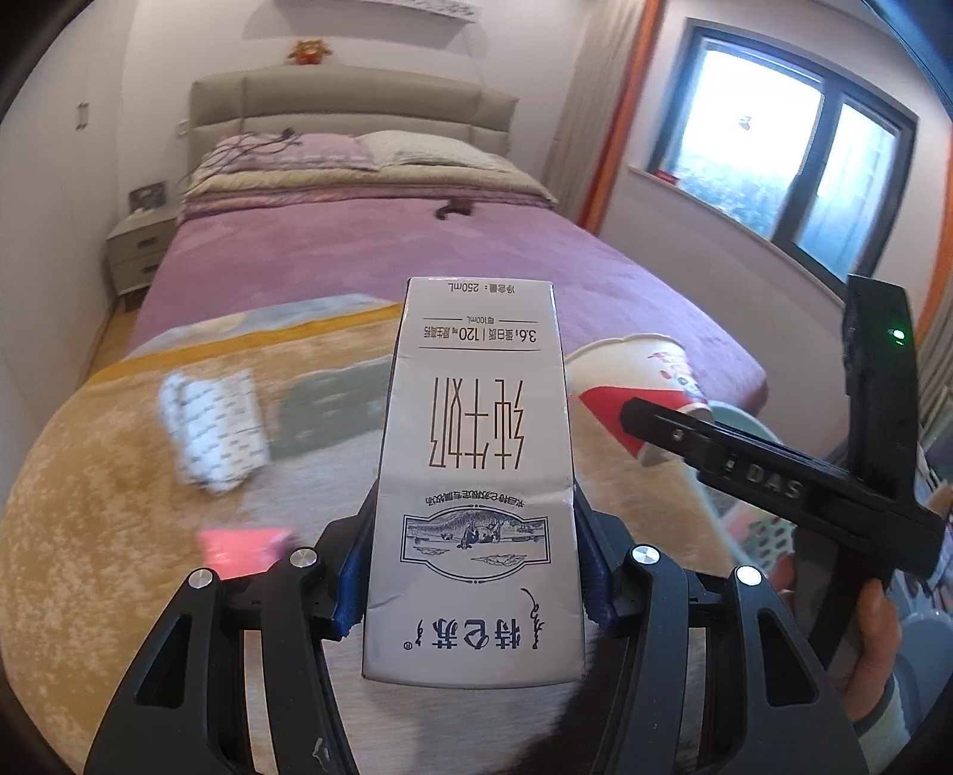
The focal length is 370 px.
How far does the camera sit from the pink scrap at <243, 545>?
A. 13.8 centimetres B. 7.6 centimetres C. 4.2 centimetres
A.
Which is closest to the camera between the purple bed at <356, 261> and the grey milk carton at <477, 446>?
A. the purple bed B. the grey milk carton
B.
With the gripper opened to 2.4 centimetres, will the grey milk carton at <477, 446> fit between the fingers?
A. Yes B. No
B.
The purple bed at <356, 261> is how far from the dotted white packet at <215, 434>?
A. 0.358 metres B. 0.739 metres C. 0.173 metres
B.
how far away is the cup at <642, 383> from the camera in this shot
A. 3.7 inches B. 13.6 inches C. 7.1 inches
C.
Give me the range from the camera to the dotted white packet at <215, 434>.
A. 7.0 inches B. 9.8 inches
A.
